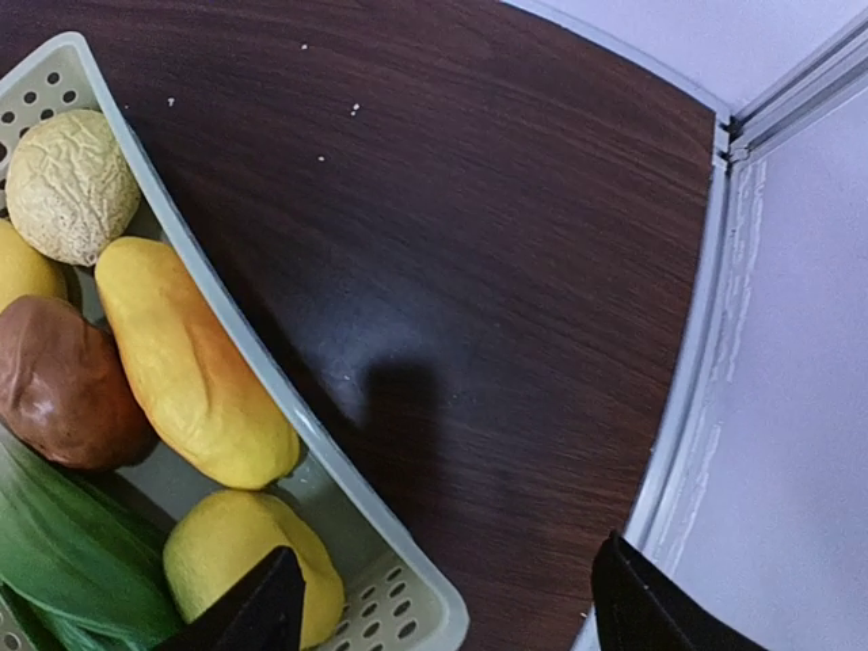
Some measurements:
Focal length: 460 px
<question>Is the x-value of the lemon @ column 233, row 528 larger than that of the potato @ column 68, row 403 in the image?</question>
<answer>yes</answer>
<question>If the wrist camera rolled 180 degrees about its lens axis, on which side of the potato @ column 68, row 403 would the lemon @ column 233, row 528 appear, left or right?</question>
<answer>left</answer>
